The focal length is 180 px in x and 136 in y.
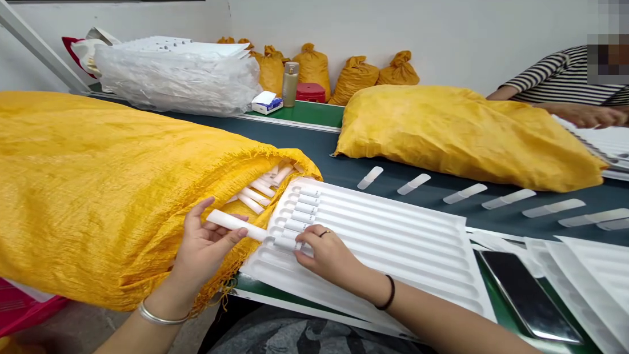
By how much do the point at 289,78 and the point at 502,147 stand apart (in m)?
0.734

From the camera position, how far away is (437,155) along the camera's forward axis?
565mm

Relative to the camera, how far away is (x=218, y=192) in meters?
0.360

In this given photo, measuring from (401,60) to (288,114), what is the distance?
1768 millimetres

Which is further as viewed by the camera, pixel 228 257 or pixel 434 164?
pixel 434 164

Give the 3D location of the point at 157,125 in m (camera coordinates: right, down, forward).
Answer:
(-0.456, -0.201, 0.445)

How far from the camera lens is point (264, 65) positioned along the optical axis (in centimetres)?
151.9

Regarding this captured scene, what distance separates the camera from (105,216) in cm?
28.0

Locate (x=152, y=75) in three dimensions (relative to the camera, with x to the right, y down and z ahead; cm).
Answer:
(-50.1, -42.3, 46.4)

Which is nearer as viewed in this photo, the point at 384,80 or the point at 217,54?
the point at 217,54

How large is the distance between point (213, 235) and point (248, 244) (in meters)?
0.104

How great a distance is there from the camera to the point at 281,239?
348mm

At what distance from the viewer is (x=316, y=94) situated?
1593 mm

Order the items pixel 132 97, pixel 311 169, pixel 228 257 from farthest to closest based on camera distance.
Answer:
pixel 132 97 → pixel 311 169 → pixel 228 257

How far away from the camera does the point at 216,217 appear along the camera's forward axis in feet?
0.773

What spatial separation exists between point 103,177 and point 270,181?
14.24 inches

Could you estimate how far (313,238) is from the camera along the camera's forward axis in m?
0.313

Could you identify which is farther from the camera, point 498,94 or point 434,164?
point 498,94

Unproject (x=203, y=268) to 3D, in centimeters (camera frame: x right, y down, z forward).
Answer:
(-13.4, 14.7, 20.2)

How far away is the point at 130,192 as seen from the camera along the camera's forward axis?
0.321 metres

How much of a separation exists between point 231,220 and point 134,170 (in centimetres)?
32.1

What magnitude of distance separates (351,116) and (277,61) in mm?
1540

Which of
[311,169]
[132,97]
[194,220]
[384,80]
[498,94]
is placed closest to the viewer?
[194,220]
